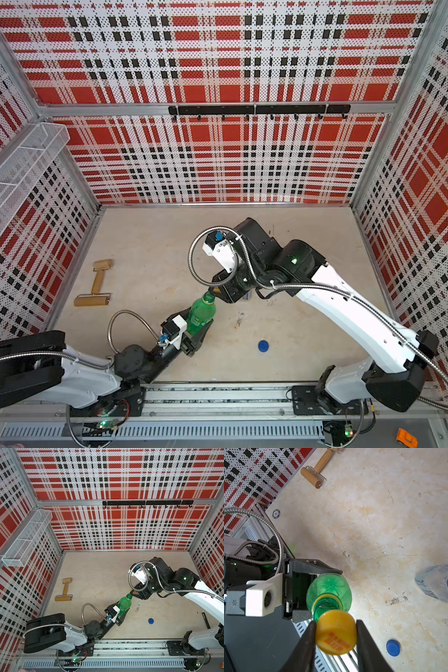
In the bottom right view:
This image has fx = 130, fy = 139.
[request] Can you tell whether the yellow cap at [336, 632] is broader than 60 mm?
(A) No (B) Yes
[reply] A
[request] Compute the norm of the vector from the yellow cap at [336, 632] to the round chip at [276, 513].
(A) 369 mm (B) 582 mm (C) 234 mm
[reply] B
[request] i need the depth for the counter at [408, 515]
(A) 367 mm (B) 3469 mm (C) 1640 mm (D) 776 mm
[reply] A
